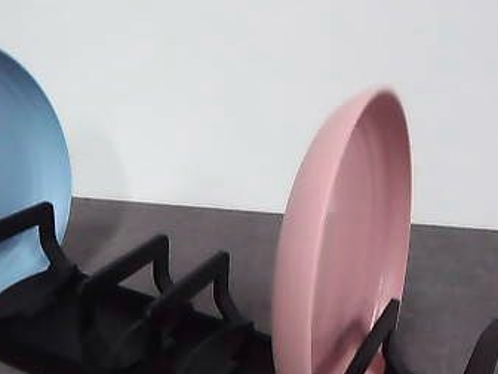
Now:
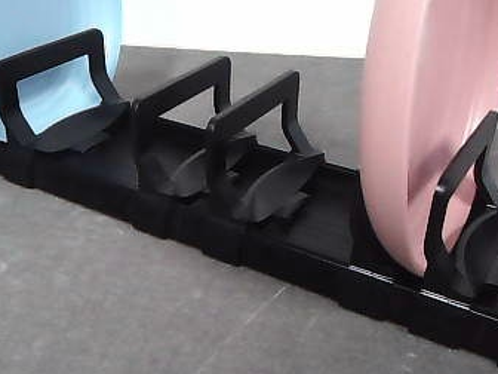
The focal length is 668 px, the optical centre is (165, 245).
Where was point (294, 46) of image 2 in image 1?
[230, 200]
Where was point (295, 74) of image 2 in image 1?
[225, 255]
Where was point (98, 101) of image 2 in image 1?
[47, 265]
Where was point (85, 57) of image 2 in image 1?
[35, 227]
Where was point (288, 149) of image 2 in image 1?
[220, 317]
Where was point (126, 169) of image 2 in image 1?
[71, 341]
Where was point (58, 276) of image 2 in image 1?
out of view
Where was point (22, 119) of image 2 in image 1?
out of view
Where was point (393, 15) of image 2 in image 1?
[293, 249]
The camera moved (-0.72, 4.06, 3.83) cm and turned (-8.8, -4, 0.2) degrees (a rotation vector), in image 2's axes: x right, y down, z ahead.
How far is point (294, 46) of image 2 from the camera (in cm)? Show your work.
Same point in image 1: (230, 200)
Lens distortion: small
Without the rotation = (230, 200) rotated by (8.8, 4, -0.2) degrees = (279, 94)
Shift in y = 94 - 46 = 48 px
Pixels from centre = 94 - 245 = -151 px
Depth = (focal length * move down - pixels from centre * move ahead) / shift = (668 * 4.06 - (-151) * 3.83) / 48 = (2712.08 - (-578.33)) / 48 = 3290.41 / 48 = 68.6 cm
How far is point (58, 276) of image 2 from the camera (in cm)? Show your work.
Same point in image 1: out of view, so can't triangulate
Depth ≈ 36.1 cm
